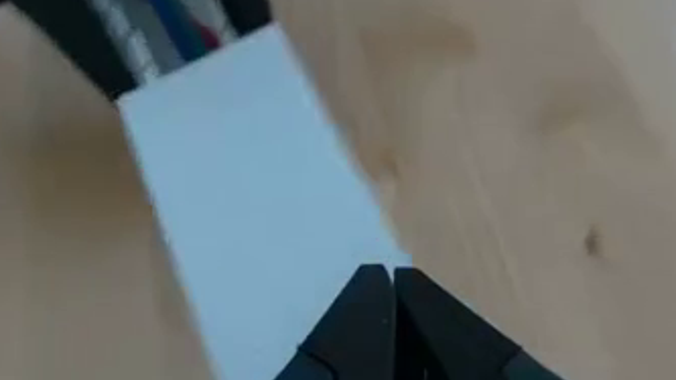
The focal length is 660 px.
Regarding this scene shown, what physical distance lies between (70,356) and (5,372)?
2.1 centimetres

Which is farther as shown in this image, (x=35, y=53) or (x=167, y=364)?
(x=35, y=53)

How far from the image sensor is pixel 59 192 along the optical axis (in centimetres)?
24.1

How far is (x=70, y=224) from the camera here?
234 millimetres

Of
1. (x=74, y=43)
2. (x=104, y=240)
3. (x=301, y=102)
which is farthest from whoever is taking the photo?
(x=104, y=240)

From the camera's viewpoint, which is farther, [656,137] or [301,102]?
[656,137]

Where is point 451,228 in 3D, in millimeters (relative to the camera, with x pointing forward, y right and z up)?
(224, 38, -13)

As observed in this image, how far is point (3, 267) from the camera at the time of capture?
0.746ft

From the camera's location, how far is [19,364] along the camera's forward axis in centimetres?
20.9

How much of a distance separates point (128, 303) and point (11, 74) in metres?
0.12

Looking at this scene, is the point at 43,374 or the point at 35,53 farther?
the point at 35,53

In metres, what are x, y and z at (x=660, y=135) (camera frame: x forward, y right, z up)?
(0.237, 0.114, 0.019)

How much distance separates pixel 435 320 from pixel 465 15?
0.21 m

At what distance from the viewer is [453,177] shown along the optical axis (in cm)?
23.4

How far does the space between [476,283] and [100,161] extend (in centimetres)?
14.4

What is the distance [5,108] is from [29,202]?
48 millimetres

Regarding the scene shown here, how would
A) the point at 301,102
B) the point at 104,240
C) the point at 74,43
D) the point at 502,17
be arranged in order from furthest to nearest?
the point at 502,17, the point at 104,240, the point at 74,43, the point at 301,102

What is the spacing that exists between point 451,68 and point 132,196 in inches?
5.11

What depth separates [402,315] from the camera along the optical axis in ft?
0.28

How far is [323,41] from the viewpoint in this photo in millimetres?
270

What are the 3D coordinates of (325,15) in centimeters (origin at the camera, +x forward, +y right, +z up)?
(27.7, -0.5, 7.3)

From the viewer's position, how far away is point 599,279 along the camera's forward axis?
21.2cm

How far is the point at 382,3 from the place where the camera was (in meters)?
0.28
